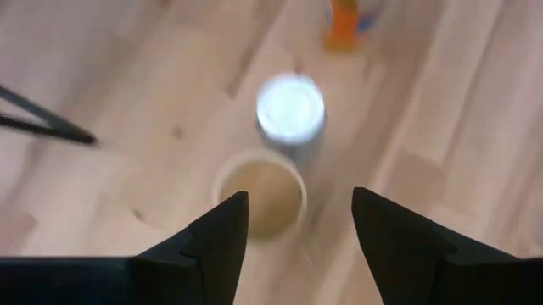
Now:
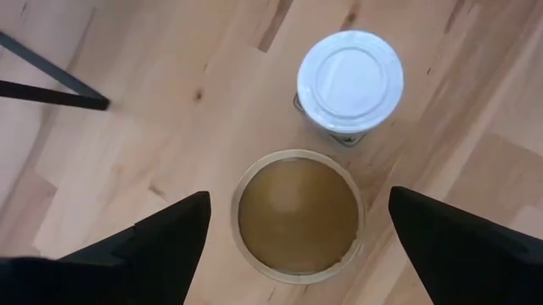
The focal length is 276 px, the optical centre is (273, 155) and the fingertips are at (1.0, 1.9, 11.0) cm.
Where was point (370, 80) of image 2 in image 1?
[305, 107]
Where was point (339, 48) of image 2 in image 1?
[284, 88]
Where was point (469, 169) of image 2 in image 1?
[392, 176]
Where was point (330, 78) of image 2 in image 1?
[279, 107]
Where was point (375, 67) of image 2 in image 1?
[307, 99]
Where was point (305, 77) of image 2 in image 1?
[262, 105]
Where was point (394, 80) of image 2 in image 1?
[319, 105]
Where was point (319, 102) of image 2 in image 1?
[273, 122]
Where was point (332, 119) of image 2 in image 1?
[282, 134]
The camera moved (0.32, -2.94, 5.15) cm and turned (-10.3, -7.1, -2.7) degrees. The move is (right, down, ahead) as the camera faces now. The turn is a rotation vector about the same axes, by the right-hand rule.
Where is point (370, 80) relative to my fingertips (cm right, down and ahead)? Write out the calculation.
In image 1: (305, 107)
Lens distortion: small
Without the rotation = (305, 107) rotated by (10.3, 7.1, 2.7) degrees = (347, 54)
Shift in y = 54 - 80 = -26 px
Pixels from centre = 54 - 155 = -101 px
Depth = (focal length * move down - pixels from centre * move ahead) / shift = (276 * (-2.94) - (-101) * 5.15) / (-26) = (-811.44 - (-520.15)) / (-26) = -291.29 / (-26) = 11.2 cm
Right of the camera = (x - centre x) * depth / focal length = (370 - 273) * 11.2 / 276 = 3.9 cm
Down from the camera = (y - centre y) * depth / focal length = (80 - 155) * 11.2 / 276 = -3.0 cm
From the fingertips = (right, down, depth) - fingertips = (3.9, -3.0, 11.2) - (1.0, 1.9, 11.0) = (2.9, -4.9, 0.2) cm
Between the fingers? no
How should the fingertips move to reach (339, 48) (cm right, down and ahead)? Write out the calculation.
In image 1: (284, 88)
Lens distortion: small
Without the rotation = (284, 88) rotated by (10.3, 7.1, 2.7) degrees = (325, 33)
Shift in y = 33 - 48 = -15 px
Pixels from centre = 33 - 155 = -122 px
Depth = (focal length * move down - pixels from centre * move ahead) / shift = (276 * (-2.94) - (-122) * 5.15) / (-15) = (-811.44 - (-628.3)) / (-15) = -183.14 / (-15) = 12.2 cm
Right of the camera = (x - centre x) * depth / focal length = (339 - 273) * 12.2 / 276 = 2.9 cm
Down from the camera = (y - centre y) * depth / focal length = (48 - 155) * 12.2 / 276 = -4.7 cm
From the fingertips = (right, down, depth) - fingertips = (2.9, -4.7, 12.2) - (1.0, 1.9, 11.0) = (1.9, -6.6, 1.2) cm
Between the fingers? no
